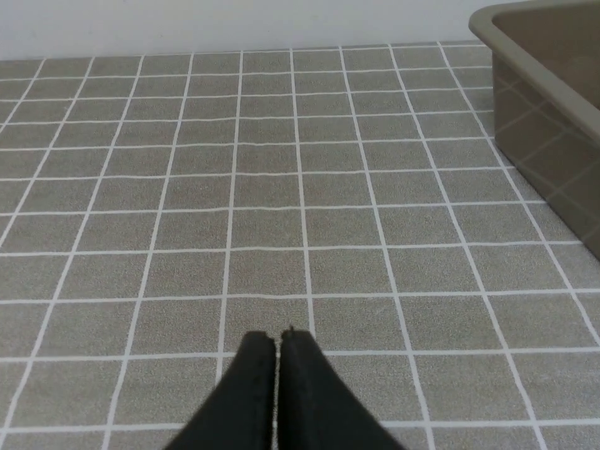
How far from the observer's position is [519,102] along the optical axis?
1.238 ft

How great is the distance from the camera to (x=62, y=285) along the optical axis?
12.48 inches

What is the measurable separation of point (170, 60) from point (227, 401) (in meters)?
0.512

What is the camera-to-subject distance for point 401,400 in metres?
0.273

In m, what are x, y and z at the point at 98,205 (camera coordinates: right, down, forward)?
(-0.136, -0.013, 0.374)

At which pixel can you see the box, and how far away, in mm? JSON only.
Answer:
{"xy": [551, 94], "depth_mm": 314}

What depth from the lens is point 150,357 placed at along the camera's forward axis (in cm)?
28.3

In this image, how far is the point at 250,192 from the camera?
391 mm

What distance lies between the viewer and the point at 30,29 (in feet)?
1.797

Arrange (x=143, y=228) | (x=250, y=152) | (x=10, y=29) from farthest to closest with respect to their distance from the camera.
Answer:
(x=10, y=29) → (x=250, y=152) → (x=143, y=228)

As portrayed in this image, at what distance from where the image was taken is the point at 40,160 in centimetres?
41.1

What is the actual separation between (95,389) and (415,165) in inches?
10.76

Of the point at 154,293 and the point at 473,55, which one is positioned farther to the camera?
the point at 473,55

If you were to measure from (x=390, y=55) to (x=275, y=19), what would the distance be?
120 millimetres

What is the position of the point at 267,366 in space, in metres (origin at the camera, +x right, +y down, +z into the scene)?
(-0.006, 0.025, 0.097)

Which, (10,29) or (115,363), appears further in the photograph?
(10,29)

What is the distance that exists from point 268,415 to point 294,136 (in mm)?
377

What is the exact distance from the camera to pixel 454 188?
0.407 meters
